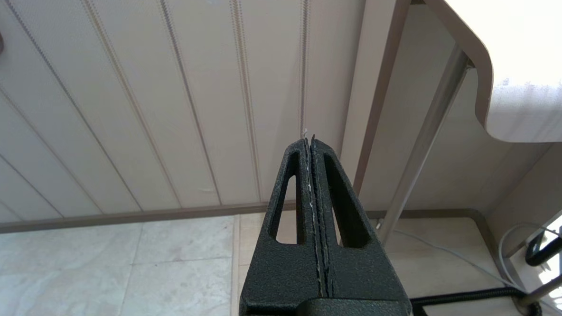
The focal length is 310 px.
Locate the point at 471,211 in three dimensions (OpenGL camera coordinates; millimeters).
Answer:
(619, -176, -988)

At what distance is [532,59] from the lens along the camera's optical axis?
0.222 meters

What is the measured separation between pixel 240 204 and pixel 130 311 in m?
0.439

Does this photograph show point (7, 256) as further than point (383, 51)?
Yes

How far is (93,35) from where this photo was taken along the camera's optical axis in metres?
0.590

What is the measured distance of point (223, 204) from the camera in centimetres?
104.9

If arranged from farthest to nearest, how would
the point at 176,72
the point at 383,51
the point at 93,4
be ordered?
the point at 176,72 → the point at 93,4 → the point at 383,51

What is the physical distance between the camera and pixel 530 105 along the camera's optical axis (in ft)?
0.767

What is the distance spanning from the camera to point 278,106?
0.728 meters

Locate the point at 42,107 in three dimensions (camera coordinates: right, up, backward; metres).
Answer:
(-0.563, 0.118, -0.721)

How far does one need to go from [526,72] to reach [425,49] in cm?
38.1

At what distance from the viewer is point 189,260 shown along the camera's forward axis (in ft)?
3.036

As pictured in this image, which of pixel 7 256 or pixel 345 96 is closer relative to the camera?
pixel 345 96

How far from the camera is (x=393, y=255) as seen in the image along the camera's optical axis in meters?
0.927

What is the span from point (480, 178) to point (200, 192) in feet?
2.753

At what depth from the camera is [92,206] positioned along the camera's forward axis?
1.044 m

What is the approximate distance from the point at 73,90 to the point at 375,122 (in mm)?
656

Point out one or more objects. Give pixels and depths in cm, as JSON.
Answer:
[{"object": "tiled floor", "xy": [119, 265], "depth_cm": 93.3}]
